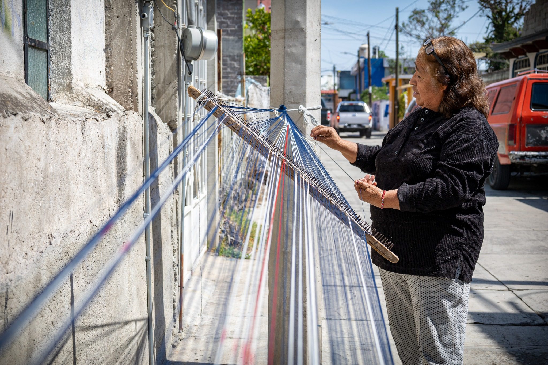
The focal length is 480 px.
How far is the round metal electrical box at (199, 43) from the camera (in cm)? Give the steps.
Opposite edges: (182, 42), (217, 42)
True size ~ 22.3 cm
Size in the image = 217 - 182 = 35 px
Depth = focal length * true size / size in the image = 480 * 22.3 / 35 = 305.8 cm
